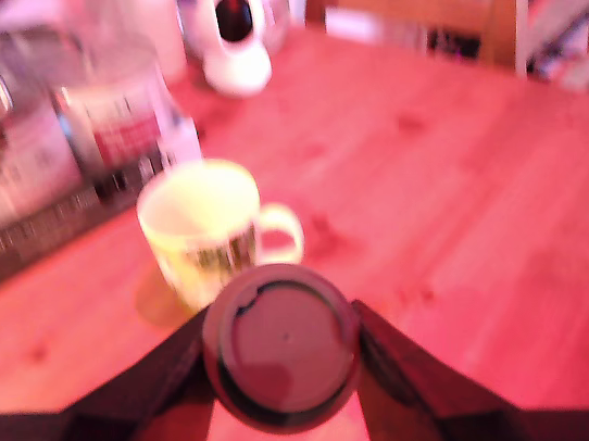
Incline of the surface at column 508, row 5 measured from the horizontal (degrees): 90 deg
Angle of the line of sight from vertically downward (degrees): 47 deg
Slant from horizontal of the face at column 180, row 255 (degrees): 88 deg
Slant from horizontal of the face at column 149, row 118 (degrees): 90 deg
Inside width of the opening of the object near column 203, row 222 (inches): 3 inches
